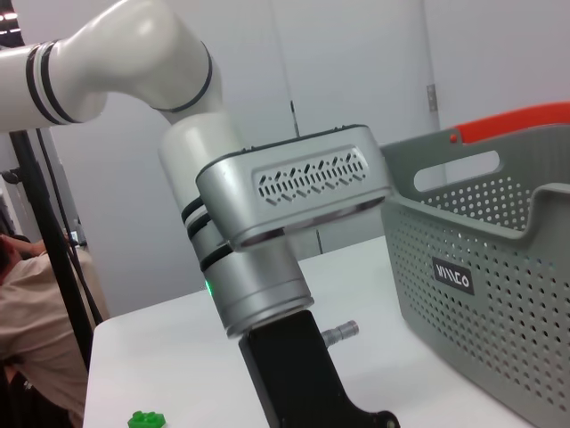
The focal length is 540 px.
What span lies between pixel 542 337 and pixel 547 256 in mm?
64

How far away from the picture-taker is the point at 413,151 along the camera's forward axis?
23.94 inches

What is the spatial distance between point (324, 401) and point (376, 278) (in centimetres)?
42.9

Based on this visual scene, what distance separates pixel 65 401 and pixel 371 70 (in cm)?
110.5

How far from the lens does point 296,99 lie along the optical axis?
940mm

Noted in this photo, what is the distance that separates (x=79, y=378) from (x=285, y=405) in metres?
1.21

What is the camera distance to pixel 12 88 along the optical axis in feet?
1.43

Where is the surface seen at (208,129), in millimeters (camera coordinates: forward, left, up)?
(392, 59, 63)

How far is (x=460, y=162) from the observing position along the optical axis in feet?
3.06

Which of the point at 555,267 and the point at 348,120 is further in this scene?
the point at 348,120

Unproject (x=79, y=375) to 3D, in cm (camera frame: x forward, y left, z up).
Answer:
(137.2, 52.9, -40.1)

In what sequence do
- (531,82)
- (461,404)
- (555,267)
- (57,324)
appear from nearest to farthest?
(555,267) → (461,404) → (531,82) → (57,324)

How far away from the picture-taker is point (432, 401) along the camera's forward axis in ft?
1.54

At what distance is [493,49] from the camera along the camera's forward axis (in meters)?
0.78

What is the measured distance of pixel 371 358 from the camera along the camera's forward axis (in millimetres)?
557

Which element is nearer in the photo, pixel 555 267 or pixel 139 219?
pixel 555 267

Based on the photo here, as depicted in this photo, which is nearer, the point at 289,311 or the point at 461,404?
the point at 289,311

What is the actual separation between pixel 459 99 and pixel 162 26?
0.61 m

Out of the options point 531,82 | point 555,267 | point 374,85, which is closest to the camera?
point 555,267

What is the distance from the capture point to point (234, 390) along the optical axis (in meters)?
0.55

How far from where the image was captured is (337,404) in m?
0.34

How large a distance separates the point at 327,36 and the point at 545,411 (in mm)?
701

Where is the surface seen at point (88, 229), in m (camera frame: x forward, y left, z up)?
(0.941, 0.349, -0.022)
